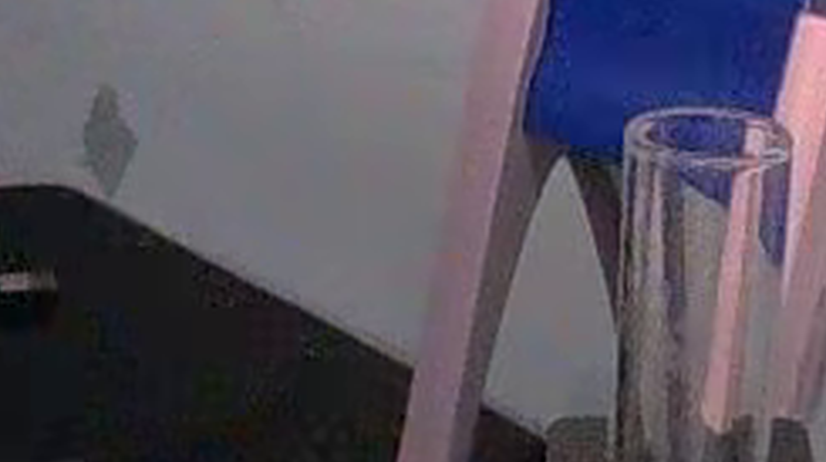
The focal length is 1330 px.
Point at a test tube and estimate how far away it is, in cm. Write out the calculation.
Position in the image: (679, 264)
Endpoints: (616, 414), (767, 421)
Apparent span = √((767 − 616)² + (421 − 414)²) = 151 px
Actual span ≈ 1.6 cm
Distance = focal length × actual span / apparent span = 1330 × 1.6 / 151 = 14.1 cm
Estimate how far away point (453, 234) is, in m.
0.416
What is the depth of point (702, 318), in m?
0.132
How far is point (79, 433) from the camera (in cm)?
60.9
